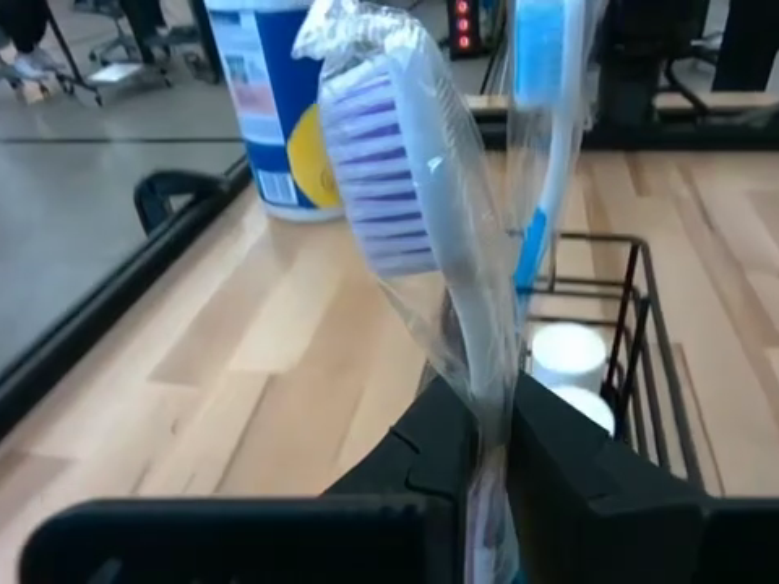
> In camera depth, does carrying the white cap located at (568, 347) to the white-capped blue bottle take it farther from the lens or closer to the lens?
Farther.
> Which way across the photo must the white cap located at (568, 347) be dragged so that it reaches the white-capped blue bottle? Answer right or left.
Left.
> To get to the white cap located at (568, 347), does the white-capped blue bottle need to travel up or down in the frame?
Down.
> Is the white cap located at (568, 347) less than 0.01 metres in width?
No.
